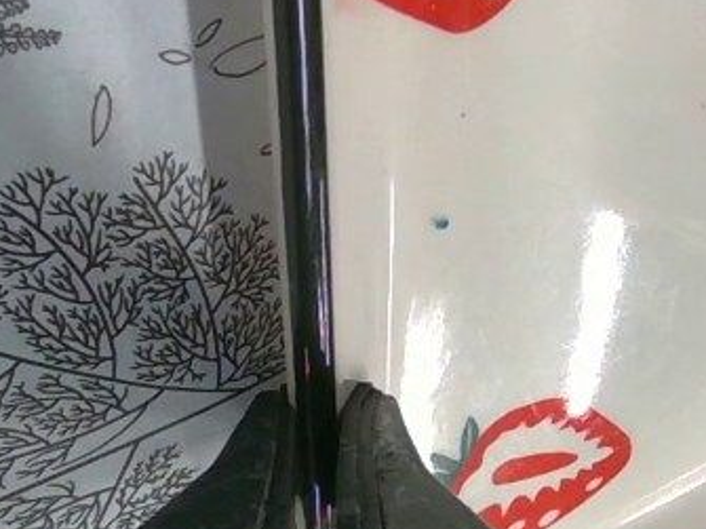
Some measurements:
Operator: The spot at (x=544, y=468) to the spot at (x=79, y=226), how far?
1. 31 millimetres 2. 62 millimetres 3. 16 millimetres 4. 123 millimetres
Robot: 4
Operator: Depth to the spot at (x=614, y=89), please.
1. 154 millimetres 2. 322 millimetres 3. 673 millimetres 4. 74 millimetres
Robot: 1
Operator: Need depth of the spot at (x=443, y=258) from the camera.
1. 152 millimetres 2. 234 millimetres
Robot: 1
Operator: What distance separates the spot at (x=138, y=239) from the camera?
1. 122 millimetres 2. 63 millimetres 3. 33 millimetres 4. 236 millimetres
Robot: 1
Operator: What's the depth of the spot at (x=112, y=133) in this frame?
1. 204 millimetres 2. 113 millimetres
Robot: 2
Operator: Estimate depth: the spot at (x=544, y=468).
1. 105 millimetres 2. 198 millimetres 3. 55 millimetres 4. 29 millimetres
Robot: 2
